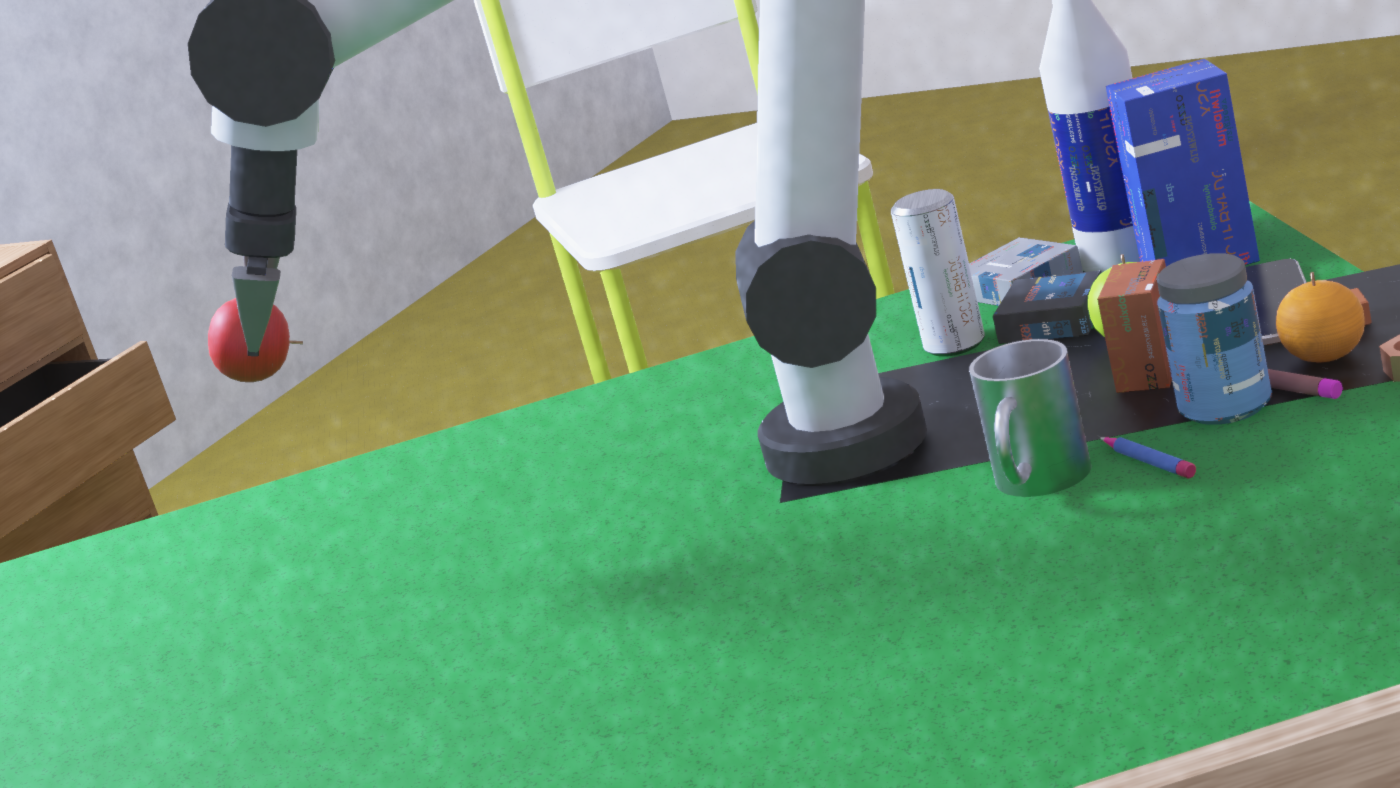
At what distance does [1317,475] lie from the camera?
1.46m

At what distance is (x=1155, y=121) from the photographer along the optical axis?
70.75 inches

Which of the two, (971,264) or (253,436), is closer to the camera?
(971,264)

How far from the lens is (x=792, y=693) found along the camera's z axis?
4.506ft

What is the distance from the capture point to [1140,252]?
6.205 feet

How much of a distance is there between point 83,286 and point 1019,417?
8.912 ft

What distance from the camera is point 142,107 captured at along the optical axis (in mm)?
4016

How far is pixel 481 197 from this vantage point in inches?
192.07

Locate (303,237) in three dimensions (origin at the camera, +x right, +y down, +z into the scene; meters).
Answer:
(-0.800, -0.316, 4.376)

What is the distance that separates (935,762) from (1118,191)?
76.9 centimetres

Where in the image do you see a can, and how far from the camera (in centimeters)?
[938,272], 179.9 centimeters

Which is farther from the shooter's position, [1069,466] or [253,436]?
[253,436]

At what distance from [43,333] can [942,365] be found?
1.54 metres

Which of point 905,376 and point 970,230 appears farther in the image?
point 970,230

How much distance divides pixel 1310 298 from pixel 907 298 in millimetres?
469

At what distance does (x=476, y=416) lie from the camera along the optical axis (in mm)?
3902

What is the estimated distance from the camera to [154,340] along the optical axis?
4.02 metres

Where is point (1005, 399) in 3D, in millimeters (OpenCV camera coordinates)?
(213, 4, 1509)
